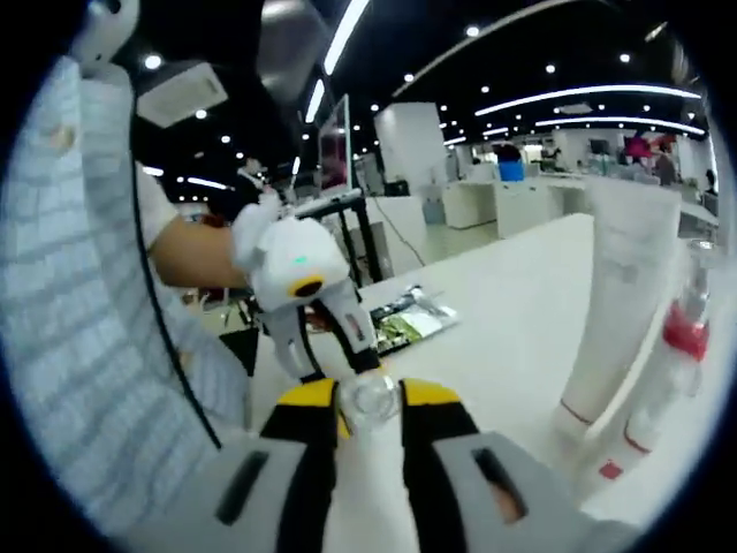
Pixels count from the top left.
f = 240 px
How far away does point (x=503, y=349) sit from the point where this was shot? (in centimetres) Number only. -> 19.6
Between point (x=428, y=388) and point (x=462, y=425), what's closest to the camera? -> point (x=462, y=425)
Has point (x=445, y=432) got more than 10 centimetres of space between it and the camera? Write 1 for yes and 0 for no. -> 0
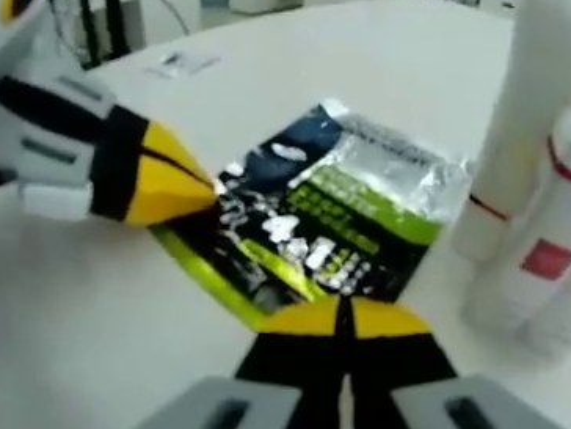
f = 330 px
How far away does point (x=240, y=357) sit from the point where this was shot? (in centimetres) Number only. -> 12.0
Has point (x=446, y=266) got more than 20 centimetres of space between it and the camera? Write 1 for yes and 0 for no. -> 0
